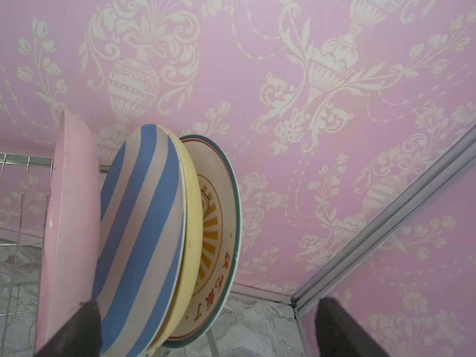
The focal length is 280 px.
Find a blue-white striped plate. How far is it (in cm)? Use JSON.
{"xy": [142, 221], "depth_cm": 26.5}
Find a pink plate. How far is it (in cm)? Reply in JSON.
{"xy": [72, 215], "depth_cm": 16.8}
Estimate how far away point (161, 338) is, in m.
0.212
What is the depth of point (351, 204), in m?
0.628
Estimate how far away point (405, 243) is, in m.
0.609
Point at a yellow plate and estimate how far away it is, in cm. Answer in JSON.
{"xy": [190, 265], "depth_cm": 20.3}
